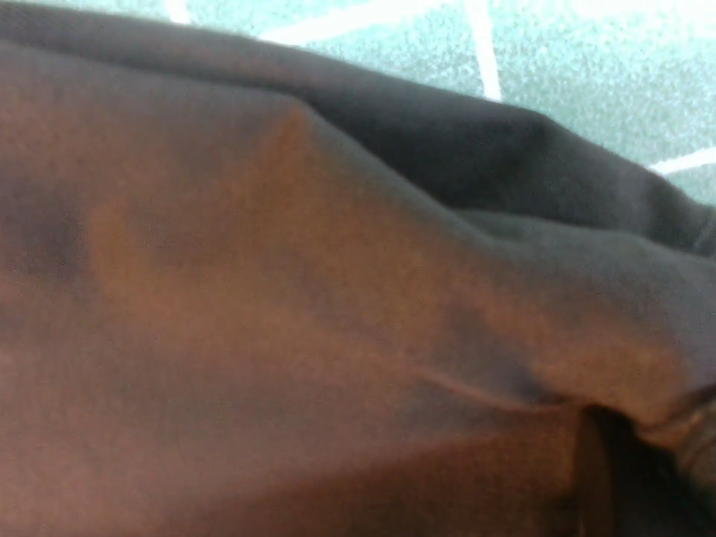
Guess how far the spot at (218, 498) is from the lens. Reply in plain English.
Along the camera's viewing axis, the spot at (218, 498) is 129 mm out.
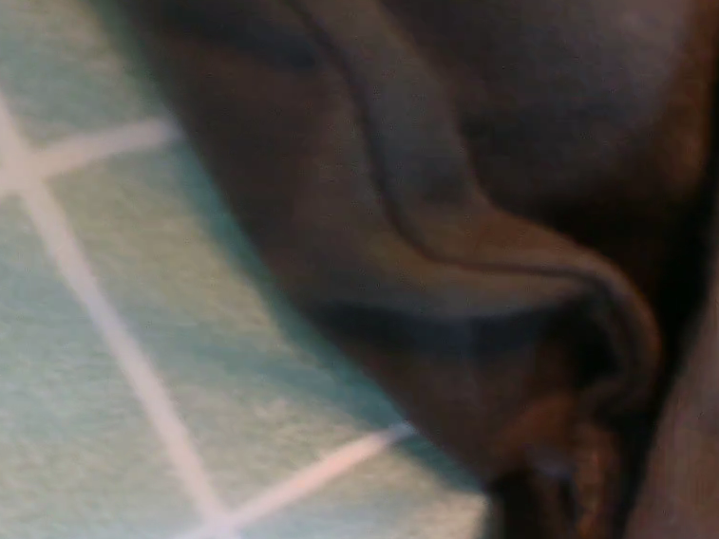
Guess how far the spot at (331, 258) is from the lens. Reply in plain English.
Along the camera's viewing axis, the spot at (331, 258) is 96 mm out.
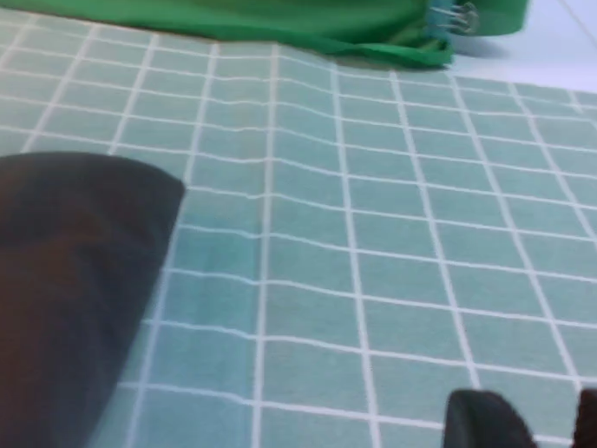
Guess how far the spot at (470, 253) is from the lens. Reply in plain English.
Along the camera's viewing axis, the spot at (470, 253) is 449 mm out.
